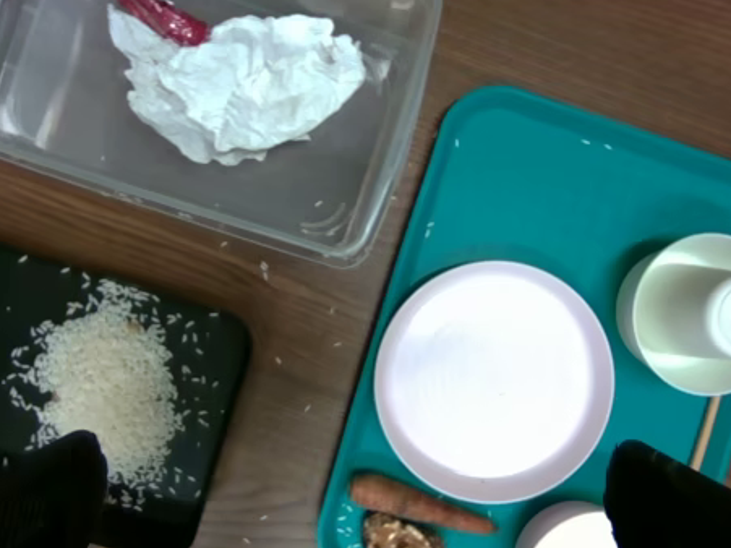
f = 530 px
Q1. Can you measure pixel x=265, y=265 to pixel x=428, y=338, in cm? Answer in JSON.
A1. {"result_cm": 14.2}

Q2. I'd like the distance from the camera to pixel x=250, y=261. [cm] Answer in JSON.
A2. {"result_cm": 41.6}

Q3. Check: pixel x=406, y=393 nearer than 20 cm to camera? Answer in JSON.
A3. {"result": false}

